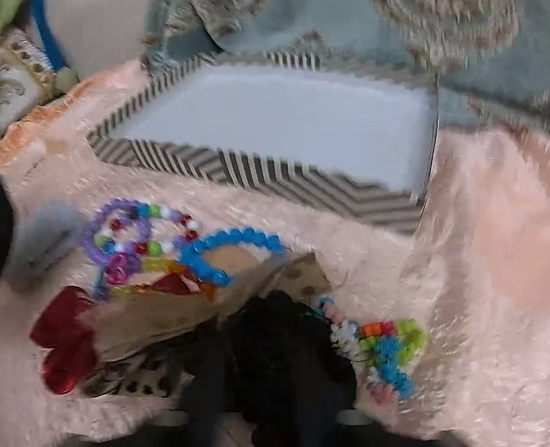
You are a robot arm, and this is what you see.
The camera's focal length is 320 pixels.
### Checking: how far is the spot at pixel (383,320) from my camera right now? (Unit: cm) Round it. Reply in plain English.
The estimated depth of the spot at pixel (383,320) from the camera is 16 cm.

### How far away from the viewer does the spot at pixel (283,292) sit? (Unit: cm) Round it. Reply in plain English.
The distance between the lens and the spot at pixel (283,292) is 14 cm.

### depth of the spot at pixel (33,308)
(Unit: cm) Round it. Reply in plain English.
The range from the camera to the spot at pixel (33,308) is 18 cm.

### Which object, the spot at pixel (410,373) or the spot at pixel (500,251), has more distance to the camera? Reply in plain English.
For the spot at pixel (410,373) versus the spot at pixel (500,251), the deeper object is the spot at pixel (500,251).

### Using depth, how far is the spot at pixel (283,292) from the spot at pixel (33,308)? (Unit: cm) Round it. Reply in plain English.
The estimated distance from the spot at pixel (33,308) to the spot at pixel (283,292) is 19 cm.

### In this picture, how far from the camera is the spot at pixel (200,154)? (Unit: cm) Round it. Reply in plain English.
From the viewpoint of this photo, the spot at pixel (200,154) is 24 cm away.

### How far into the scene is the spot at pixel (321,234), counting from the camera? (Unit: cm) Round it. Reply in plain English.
The estimated depth of the spot at pixel (321,234) from the camera is 22 cm.

